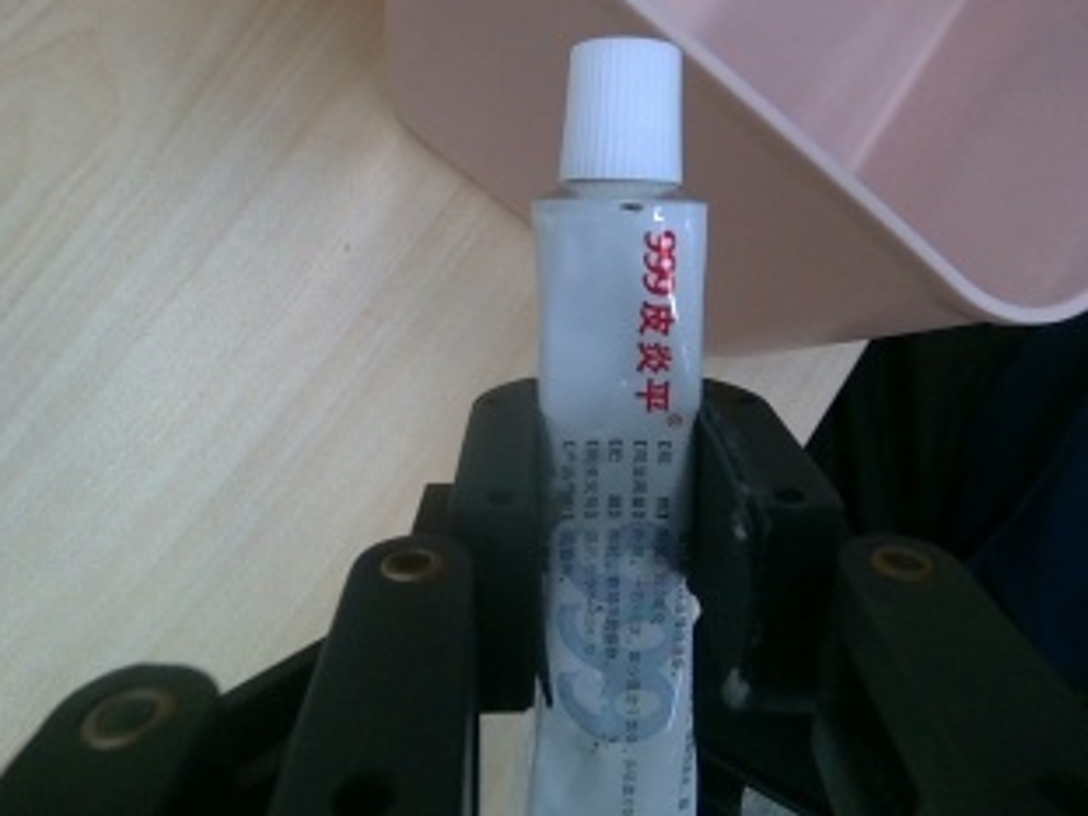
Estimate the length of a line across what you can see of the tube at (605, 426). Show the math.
Physical size ≈ 1.8 cm
Edges: (546, 426), (689, 427)
Size in the image = sqrt((689 - 546)^2 + (427 - 426)^2) = 143 px
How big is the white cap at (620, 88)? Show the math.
Physical size ≈ 1.5 cm
Edges: (620, 40), (620, 176)
Size in the image = 176 - 40 = 136 px
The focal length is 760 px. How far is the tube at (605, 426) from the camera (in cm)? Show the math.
Depth = focal length * physical size / size in the image = 760 * 1.8 / 143 = 9.6 cm
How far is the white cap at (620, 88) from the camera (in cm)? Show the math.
Depth = focal length * physical size / size in the image = 760 * 1.5 / 136 = 8.4 cm
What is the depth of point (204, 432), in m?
0.219
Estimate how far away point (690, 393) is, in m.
0.093
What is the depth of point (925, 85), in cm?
27.5
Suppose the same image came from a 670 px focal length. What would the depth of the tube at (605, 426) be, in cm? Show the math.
Depth = focal length * physical size / size in the image = 670 * 1.8 / 143 = 8.4 cm
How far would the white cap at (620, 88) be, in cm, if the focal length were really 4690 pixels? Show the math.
Depth = focal length * physical size / size in the image = 4690 * 1.5 / 136 = 51.7 cm
